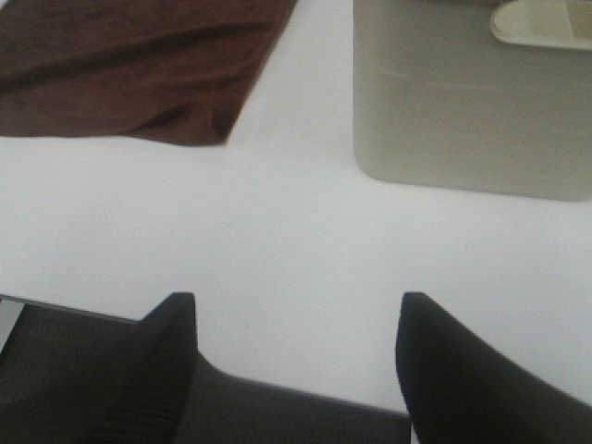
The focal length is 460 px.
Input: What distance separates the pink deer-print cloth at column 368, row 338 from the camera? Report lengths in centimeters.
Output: No pink deer-print cloth in this image.
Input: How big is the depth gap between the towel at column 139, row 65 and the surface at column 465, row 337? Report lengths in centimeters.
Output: Approximately 39 cm.
